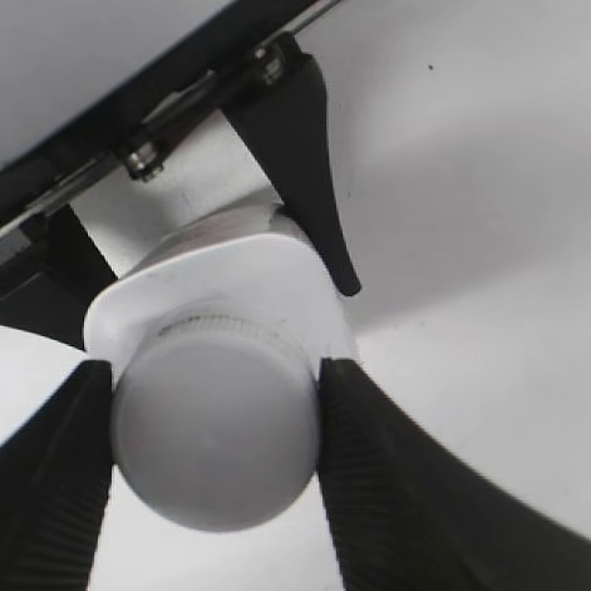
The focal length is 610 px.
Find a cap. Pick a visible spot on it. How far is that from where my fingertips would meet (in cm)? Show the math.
Where the fingertips would meet: pixel (217, 407), depth ~ 12.1 cm
Cap: pixel (215, 441), depth ~ 9.8 cm
Forward = object depth - fingertip depth = 9.8 - 12.1 = -2.3 cm
Right of the fingertips ~ 0.0 cm
Down from the fingertips ~ 0.0 cm
Total distance = sqrt(forward**2 + right**2 + down**2) = sqrt((-2.3)**2 + 0.0**2 + 0.0**2) = 2.3 cm
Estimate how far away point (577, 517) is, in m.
0.221
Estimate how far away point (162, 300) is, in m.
0.123
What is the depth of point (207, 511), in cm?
10.0
